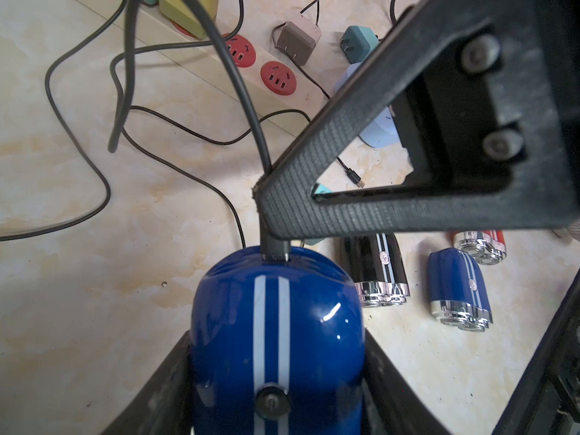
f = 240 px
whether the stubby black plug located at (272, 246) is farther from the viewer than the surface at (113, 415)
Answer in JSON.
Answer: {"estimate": false}
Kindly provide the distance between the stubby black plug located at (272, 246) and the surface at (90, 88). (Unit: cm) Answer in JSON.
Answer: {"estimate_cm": 21}
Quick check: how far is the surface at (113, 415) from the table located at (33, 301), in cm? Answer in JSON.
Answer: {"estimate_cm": 7}
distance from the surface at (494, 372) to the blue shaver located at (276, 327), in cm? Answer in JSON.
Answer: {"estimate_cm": 32}
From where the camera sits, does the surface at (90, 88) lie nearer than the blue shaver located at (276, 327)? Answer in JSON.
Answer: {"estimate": false}
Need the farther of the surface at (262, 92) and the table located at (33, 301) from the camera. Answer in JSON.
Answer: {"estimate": "surface at (262, 92)"}
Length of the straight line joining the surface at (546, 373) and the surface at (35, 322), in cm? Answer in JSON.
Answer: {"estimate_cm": 48}
